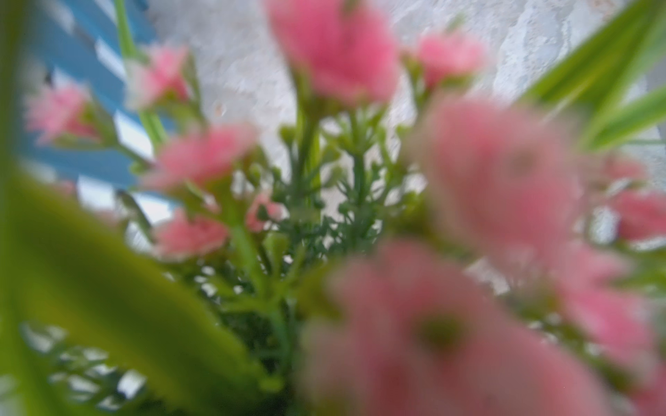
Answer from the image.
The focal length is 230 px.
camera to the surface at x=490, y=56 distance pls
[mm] 184
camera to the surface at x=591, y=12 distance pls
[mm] 192
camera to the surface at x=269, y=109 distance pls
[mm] 169
